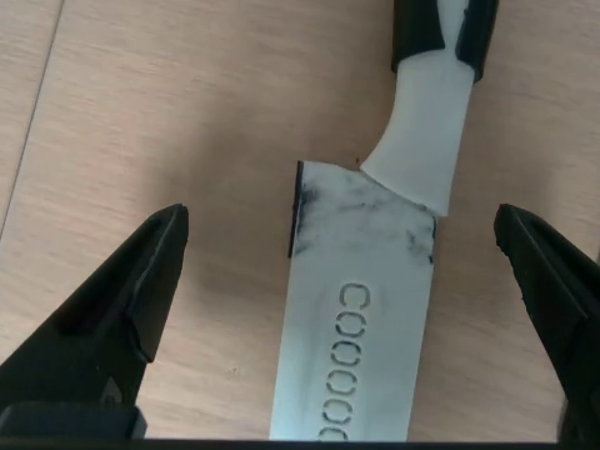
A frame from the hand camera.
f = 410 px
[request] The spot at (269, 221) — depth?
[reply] The depth is 135mm.
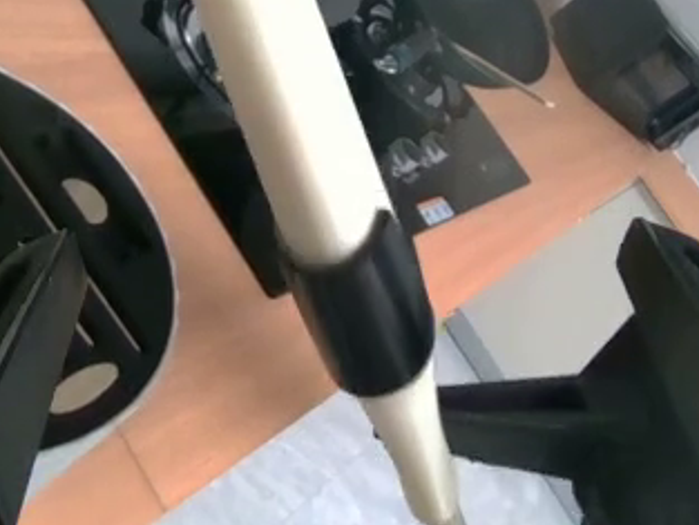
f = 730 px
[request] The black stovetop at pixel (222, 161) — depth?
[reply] The depth is 645mm.
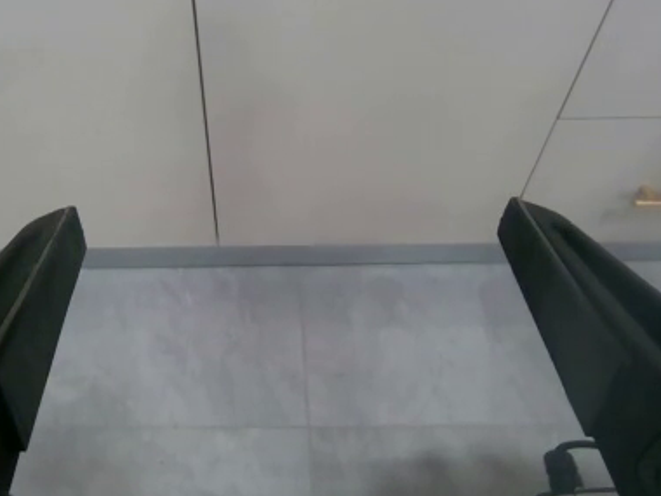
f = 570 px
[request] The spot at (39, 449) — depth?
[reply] The depth is 710mm.
